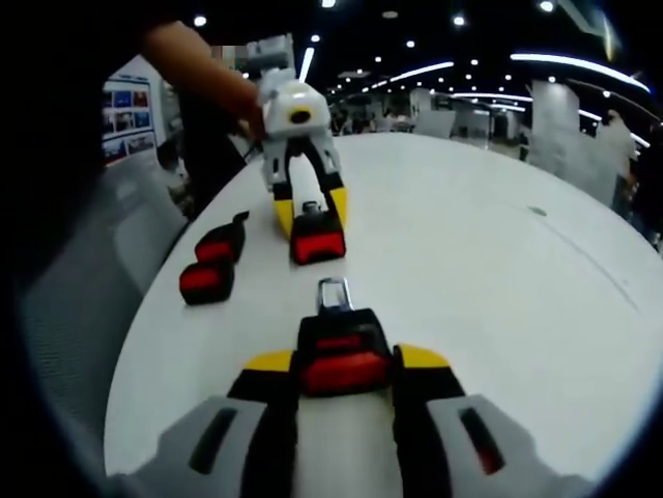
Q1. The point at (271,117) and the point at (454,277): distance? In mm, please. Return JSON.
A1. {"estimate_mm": 242}

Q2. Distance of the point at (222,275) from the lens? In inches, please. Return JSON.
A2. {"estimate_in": 6.9}

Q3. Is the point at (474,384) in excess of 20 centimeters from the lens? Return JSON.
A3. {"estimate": false}

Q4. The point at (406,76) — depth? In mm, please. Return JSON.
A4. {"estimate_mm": 4060}

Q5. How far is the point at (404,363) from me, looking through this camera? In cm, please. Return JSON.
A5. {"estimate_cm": 8.7}

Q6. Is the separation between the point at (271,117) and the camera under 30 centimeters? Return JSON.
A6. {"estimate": true}

